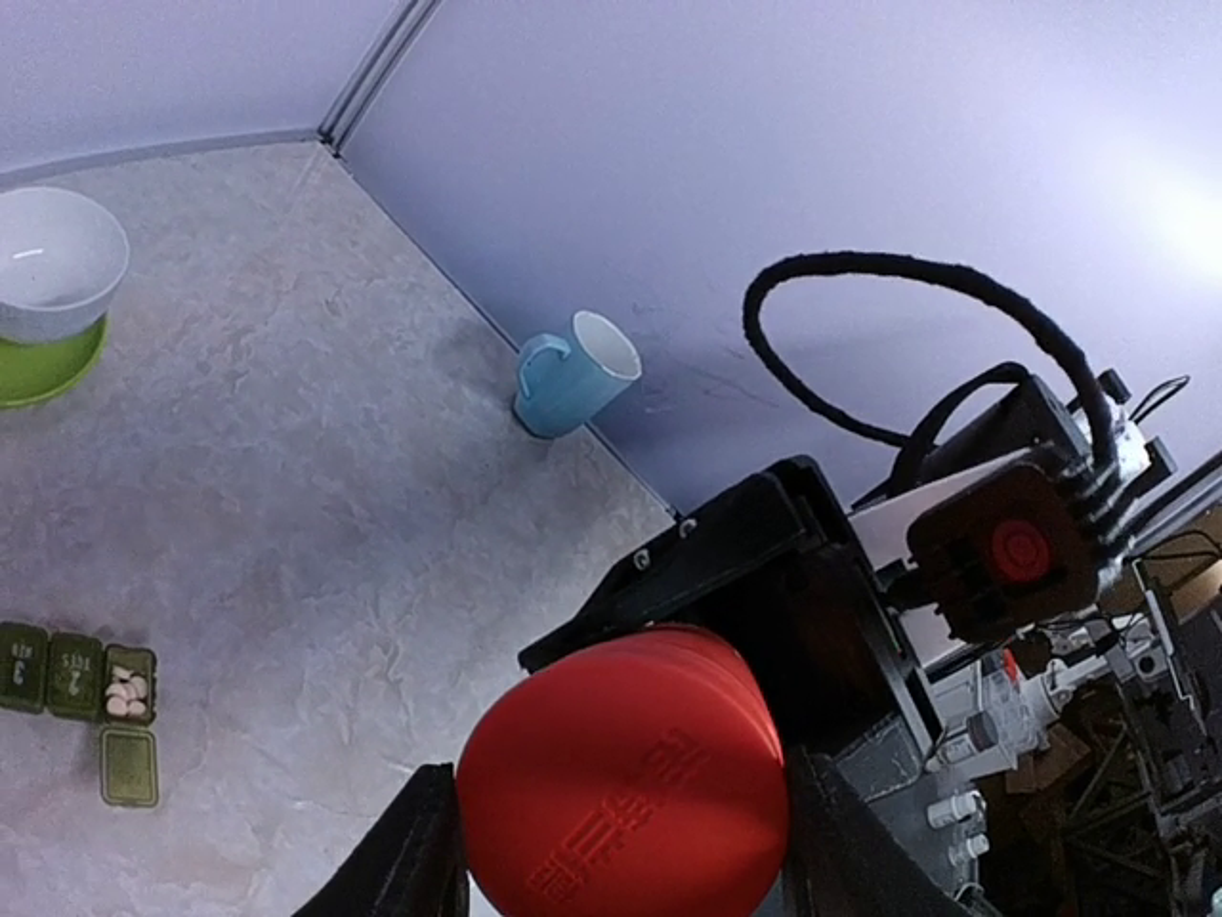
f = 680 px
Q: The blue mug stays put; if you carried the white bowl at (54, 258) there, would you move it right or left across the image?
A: right
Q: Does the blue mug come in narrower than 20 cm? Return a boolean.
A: true
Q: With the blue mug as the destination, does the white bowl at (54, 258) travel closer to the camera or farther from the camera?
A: farther
